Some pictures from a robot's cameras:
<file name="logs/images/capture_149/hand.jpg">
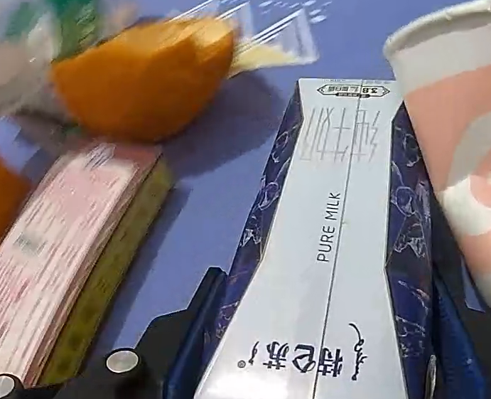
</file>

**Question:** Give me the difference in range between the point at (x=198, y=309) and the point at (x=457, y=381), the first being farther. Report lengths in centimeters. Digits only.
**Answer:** 2.1

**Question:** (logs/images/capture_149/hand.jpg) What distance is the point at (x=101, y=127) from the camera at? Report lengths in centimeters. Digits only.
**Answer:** 20.1

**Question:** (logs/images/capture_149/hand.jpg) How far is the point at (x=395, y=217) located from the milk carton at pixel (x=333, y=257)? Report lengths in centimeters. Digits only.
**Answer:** 1.9

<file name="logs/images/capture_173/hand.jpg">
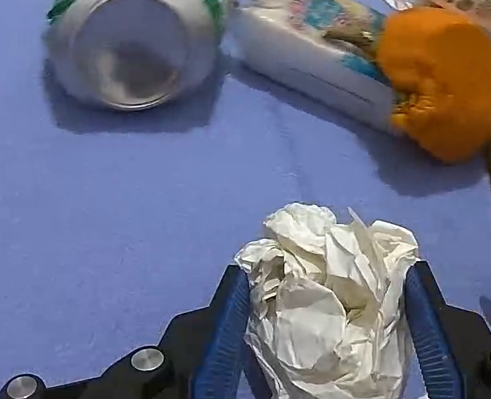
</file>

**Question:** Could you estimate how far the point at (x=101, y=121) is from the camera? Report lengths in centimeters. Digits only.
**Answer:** 18.3

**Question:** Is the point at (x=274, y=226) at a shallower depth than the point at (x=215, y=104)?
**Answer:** yes

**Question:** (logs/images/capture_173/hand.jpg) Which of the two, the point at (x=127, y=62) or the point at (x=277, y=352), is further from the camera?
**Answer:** point at (x=127, y=62)

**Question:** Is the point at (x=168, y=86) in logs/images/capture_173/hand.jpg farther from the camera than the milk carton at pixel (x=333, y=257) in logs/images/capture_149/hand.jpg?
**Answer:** yes

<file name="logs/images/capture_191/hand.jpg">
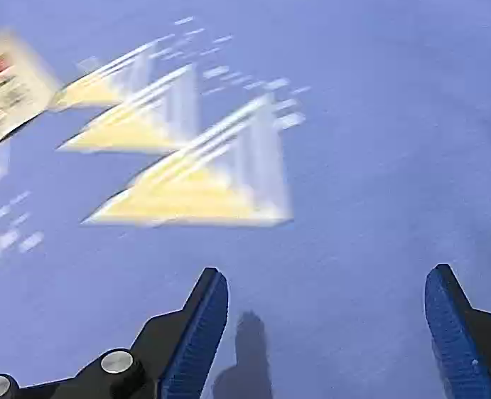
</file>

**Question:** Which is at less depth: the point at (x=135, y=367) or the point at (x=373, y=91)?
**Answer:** point at (x=135, y=367)

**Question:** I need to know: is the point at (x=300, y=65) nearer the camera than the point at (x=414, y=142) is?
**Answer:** no

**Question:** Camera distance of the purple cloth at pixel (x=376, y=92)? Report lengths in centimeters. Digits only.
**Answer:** 19.6

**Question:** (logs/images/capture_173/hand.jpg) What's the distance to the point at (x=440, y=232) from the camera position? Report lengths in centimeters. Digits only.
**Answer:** 18.2

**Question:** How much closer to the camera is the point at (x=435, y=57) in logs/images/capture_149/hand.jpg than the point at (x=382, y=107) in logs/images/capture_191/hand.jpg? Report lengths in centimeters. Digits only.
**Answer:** 8.2

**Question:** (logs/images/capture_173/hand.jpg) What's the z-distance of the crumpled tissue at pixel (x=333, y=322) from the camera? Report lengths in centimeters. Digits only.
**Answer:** 10.8

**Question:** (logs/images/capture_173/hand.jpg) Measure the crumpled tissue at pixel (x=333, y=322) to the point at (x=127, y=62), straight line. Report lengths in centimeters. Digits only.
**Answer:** 12.3

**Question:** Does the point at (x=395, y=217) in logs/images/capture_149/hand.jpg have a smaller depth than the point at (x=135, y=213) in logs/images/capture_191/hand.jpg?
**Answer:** yes

